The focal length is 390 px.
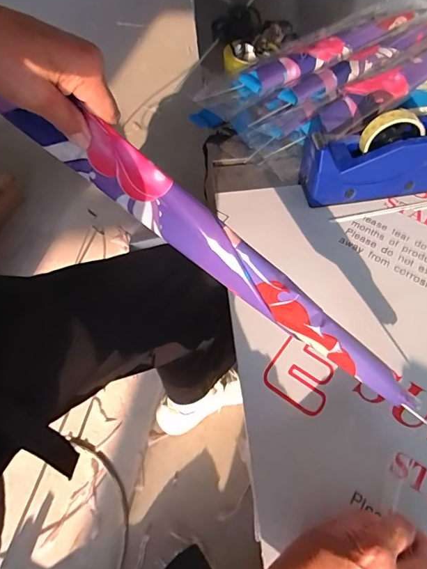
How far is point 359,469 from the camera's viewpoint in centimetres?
38.3

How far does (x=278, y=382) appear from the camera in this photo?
43.2cm

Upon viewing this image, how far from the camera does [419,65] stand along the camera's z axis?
64.0 cm

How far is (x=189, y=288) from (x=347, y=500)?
0.28 metres

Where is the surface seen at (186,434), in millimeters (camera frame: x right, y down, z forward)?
(-48, 297, 848)

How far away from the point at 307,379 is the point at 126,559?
537mm

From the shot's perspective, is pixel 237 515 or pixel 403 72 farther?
pixel 237 515

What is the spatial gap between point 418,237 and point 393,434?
0.26 metres

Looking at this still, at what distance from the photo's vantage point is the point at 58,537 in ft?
2.55

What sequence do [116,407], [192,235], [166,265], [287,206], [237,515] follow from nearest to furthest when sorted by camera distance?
1. [192,235]
2. [166,265]
3. [287,206]
4. [237,515]
5. [116,407]

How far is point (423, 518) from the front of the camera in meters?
0.36

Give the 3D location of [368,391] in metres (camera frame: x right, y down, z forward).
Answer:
(0.166, 0.112, 0.413)

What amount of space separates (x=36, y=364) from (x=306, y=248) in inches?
13.19

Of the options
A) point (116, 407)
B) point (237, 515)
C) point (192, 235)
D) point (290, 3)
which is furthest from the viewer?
point (290, 3)

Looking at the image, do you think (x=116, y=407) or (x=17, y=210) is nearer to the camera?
(x=116, y=407)

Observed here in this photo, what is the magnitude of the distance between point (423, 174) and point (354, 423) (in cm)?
34.3

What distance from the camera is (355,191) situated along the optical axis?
0.52m

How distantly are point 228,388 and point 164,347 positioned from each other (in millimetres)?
356

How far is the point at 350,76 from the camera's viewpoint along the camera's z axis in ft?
2.07

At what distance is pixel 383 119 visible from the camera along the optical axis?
0.46 m

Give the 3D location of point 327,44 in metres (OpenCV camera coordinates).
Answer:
(0.209, -0.443, 0.654)

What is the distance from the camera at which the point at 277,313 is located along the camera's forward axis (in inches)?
13.65
